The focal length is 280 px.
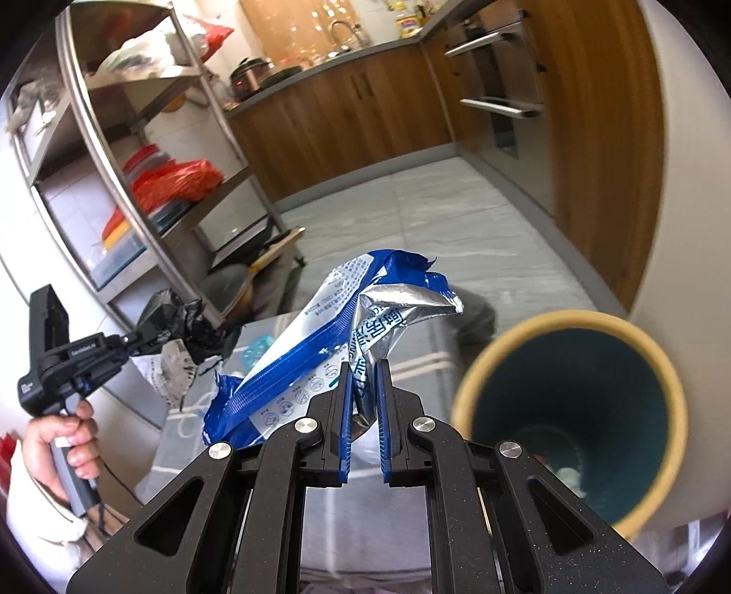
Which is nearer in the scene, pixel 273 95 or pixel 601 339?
pixel 601 339

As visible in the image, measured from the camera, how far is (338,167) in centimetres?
154.2

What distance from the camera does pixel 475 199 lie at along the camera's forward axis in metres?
1.03

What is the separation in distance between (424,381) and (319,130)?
5.087 ft

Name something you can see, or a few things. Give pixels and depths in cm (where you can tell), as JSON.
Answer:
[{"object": "blue-and-silver wrapper", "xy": [329, 329]}, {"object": "bin", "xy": [475, 379], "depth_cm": 25.5}]

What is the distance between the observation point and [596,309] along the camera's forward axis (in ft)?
1.63

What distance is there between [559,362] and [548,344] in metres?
0.04

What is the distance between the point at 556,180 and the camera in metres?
0.51

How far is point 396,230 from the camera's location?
1.06 meters

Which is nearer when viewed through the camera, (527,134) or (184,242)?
(527,134)

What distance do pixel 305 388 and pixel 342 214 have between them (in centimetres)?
132.7

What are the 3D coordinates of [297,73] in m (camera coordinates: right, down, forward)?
(-0.385, -1.281, 1.152)

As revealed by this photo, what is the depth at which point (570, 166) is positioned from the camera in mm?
428

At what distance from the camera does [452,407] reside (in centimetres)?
27.4

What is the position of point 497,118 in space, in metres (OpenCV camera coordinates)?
(0.427, -0.600, 0.698)

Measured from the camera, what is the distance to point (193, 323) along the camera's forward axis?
0.744 feet

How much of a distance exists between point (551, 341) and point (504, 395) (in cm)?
8.6

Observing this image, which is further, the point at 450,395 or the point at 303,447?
the point at 450,395
